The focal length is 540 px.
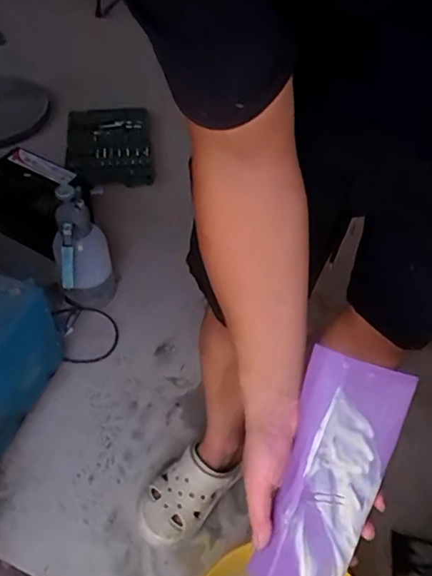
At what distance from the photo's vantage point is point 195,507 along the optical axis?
96.2 cm

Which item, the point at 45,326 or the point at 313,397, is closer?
the point at 313,397

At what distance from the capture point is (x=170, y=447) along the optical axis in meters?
1.086

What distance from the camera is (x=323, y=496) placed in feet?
1.619

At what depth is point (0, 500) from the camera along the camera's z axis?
3.281 ft

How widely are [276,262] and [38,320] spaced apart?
677mm

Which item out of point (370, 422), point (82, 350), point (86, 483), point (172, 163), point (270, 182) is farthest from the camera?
point (172, 163)

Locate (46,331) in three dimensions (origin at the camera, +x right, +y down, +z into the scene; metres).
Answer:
(-0.331, 0.085, 1.060)

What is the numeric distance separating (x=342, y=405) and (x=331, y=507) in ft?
0.310

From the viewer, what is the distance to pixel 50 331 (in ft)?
3.526

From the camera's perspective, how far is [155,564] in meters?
0.977

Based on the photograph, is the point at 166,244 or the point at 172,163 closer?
the point at 166,244

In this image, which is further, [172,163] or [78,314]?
[172,163]

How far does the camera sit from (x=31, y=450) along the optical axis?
3.468 ft

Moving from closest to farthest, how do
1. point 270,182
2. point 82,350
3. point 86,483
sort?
point 270,182, point 86,483, point 82,350

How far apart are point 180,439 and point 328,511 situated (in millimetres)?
635

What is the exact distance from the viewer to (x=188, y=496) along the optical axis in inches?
37.86

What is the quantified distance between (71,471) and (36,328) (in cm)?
28.5

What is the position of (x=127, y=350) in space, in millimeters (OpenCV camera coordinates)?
(-200, 139, 1226)

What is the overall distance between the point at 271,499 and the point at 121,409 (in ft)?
2.255

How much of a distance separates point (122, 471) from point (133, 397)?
0.159m

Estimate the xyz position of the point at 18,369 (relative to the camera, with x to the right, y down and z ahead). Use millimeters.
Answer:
(-365, 150, 1006)

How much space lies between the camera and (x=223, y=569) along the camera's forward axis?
742 millimetres
